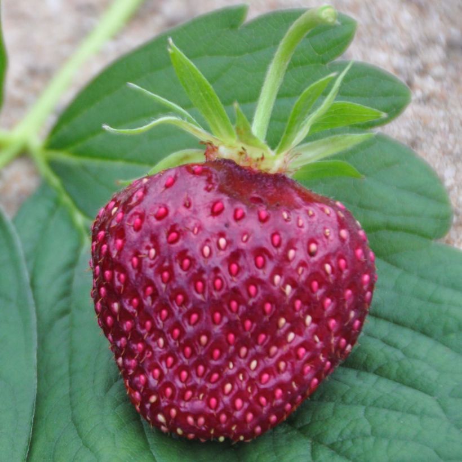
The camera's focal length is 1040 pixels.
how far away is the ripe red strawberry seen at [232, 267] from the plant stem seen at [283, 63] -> approx. 1 inch
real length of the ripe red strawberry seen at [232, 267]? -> approx. 2 inches
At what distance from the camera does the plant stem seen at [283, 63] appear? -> approx. 5 inches
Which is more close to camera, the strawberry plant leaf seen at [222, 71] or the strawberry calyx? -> the strawberry calyx
